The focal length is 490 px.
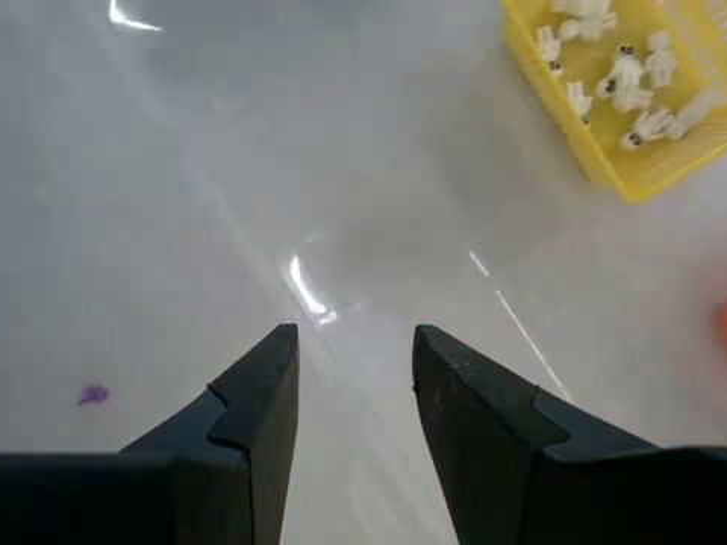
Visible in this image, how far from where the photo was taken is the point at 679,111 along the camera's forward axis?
1.124 feet

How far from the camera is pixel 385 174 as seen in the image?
14.04 inches

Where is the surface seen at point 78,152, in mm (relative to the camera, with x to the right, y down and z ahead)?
(-220, -93, 360)

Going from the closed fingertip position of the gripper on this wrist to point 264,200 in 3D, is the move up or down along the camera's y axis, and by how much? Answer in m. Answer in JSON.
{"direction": "up", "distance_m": 0.071}

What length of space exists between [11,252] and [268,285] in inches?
8.27

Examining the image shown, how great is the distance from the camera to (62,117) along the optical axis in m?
0.36

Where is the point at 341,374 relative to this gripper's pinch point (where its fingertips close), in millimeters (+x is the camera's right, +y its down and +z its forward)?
(-18, 58, 258)

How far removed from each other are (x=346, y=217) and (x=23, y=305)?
26.6cm

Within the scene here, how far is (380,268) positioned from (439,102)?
0.409ft

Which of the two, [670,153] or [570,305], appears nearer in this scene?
[670,153]

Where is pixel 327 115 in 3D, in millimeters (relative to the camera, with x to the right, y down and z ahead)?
(-26, -113, 354)

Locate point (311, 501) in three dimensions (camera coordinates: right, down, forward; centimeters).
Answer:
(-4.1, 17.6, 37.5)

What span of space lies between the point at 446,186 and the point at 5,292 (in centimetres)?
35.3

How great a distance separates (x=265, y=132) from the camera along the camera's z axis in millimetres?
356

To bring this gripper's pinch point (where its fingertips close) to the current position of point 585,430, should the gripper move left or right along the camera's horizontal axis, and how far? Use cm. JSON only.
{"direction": "right", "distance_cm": 2.8}

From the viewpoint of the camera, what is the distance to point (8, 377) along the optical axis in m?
0.37

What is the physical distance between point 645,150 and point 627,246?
0.212 ft

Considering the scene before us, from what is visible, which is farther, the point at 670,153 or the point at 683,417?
the point at 683,417

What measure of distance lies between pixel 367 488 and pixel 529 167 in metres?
0.26

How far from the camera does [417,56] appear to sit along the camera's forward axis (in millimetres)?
351

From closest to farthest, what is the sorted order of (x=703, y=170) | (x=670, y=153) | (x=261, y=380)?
(x=261, y=380), (x=670, y=153), (x=703, y=170)

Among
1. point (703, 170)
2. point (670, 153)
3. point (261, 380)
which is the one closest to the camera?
point (261, 380)

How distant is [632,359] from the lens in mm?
362

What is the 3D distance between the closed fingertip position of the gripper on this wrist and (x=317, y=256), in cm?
25.6

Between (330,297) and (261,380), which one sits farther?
(330,297)

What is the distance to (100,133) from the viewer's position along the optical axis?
359 mm

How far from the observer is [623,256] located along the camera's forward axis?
14.08 inches
